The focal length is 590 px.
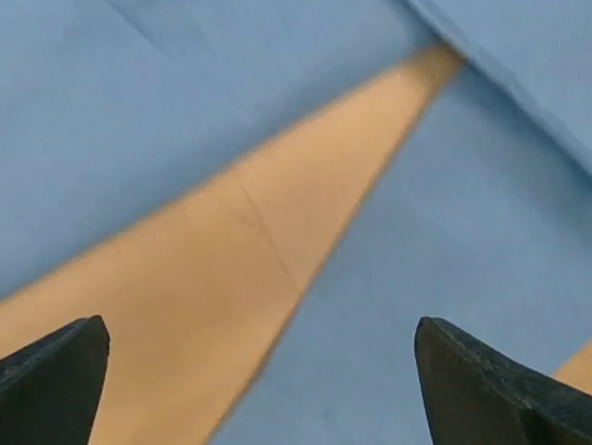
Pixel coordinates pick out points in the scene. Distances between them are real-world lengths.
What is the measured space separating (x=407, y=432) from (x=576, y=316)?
0.309 feet

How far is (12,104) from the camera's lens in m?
0.21

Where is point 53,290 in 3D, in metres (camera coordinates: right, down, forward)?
(-0.095, 0.027, 0.225)

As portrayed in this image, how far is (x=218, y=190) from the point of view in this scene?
237 millimetres

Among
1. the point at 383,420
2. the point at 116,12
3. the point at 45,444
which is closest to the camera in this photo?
the point at 45,444

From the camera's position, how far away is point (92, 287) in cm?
22.8

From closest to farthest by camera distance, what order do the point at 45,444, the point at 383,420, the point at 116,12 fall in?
the point at 45,444
the point at 116,12
the point at 383,420

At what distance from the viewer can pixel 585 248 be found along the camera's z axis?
0.868ft

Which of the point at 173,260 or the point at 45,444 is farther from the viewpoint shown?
the point at 173,260

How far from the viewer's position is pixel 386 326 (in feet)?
0.82

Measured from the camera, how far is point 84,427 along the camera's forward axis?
0.427 feet

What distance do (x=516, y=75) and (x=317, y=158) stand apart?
0.09 meters

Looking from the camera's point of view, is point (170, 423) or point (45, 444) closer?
point (45, 444)

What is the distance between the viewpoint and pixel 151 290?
0.764 ft

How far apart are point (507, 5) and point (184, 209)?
0.16 metres

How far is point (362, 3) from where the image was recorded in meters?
0.23

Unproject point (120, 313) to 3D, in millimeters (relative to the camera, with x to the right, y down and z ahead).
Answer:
(-70, 36, 231)

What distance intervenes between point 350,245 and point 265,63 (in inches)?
3.17

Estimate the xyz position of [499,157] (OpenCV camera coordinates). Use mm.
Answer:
(88, -28, 258)

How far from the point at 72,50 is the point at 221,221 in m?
0.08

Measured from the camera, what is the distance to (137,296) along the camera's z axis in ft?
0.76

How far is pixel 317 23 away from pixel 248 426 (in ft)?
0.54
